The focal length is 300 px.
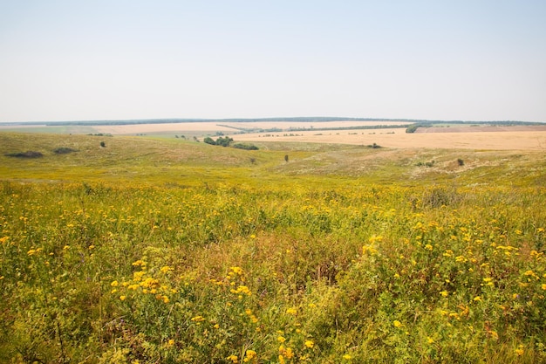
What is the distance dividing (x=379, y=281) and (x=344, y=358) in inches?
80.5

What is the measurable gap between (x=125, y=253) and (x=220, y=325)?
382 centimetres

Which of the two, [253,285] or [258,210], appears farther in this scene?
[258,210]

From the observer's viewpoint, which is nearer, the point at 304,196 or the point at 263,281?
the point at 263,281

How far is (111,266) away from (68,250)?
143 cm

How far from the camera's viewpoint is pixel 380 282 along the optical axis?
17.9 feet

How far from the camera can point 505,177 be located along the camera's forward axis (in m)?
43.5

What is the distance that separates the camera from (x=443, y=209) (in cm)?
1192

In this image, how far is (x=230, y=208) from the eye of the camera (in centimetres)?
1055

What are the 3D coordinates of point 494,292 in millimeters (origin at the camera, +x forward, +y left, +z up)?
(4809, -3518, -1762)

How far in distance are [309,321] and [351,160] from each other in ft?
246

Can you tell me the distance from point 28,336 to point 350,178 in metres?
59.7

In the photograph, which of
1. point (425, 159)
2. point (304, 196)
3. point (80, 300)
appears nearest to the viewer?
point (80, 300)

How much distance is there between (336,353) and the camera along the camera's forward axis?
3.96m

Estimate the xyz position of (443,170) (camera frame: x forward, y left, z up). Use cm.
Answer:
(5578, -3147, 209)

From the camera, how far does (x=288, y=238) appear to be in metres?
7.81

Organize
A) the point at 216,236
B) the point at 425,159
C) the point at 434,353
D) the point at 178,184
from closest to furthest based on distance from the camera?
the point at 434,353 < the point at 216,236 < the point at 178,184 < the point at 425,159

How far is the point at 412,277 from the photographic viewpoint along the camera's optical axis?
575 cm

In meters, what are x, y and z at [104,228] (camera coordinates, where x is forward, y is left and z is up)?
(8.62, 4.82, -1.32)

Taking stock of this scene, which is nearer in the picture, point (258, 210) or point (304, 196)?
point (258, 210)

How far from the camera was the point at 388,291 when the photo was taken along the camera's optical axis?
5262 millimetres

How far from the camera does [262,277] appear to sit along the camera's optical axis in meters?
5.77

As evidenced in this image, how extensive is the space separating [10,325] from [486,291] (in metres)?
7.13
